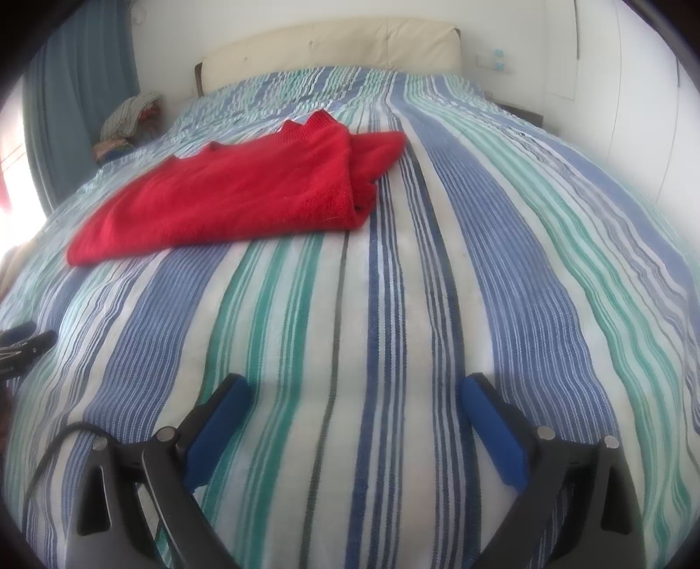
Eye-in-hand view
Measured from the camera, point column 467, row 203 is 0.167 meters away.
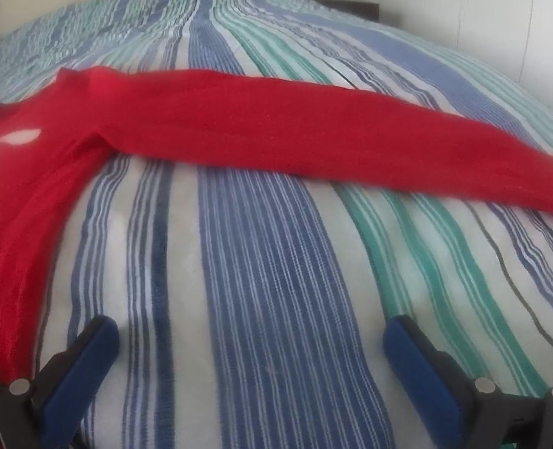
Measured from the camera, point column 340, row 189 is 0.148 meters away.
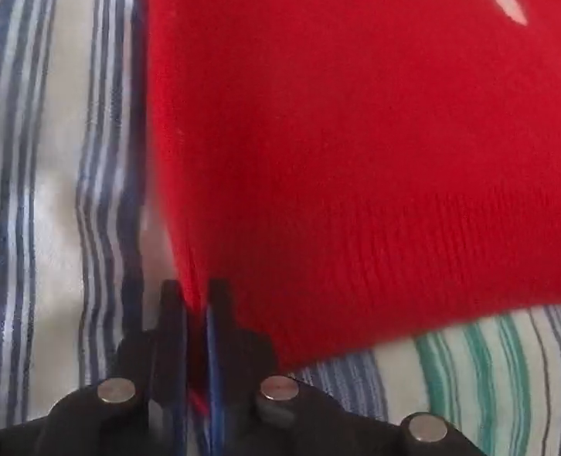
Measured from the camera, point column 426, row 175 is 0.151 meters away.
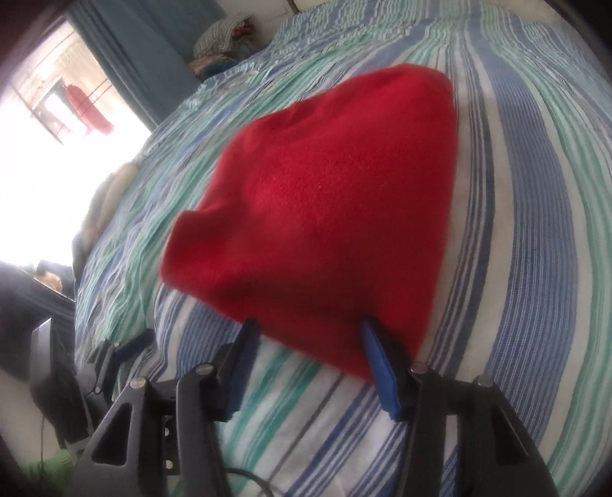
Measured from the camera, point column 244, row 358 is 0.085 meters away.
